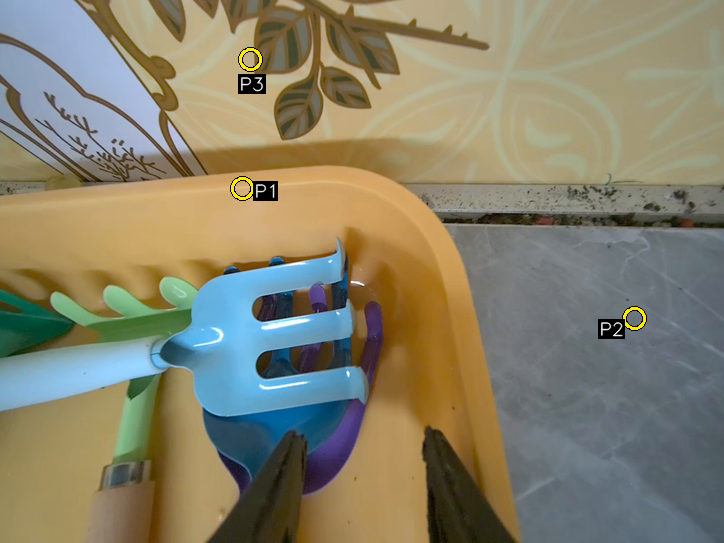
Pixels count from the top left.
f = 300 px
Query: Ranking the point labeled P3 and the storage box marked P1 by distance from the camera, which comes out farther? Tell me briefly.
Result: The point labeled P3 is farther.
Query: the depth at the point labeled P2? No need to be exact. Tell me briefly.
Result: It's roughly 0.16 m from the lens.
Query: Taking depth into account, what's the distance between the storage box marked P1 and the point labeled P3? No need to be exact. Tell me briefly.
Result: They're about 0.07 m apart.
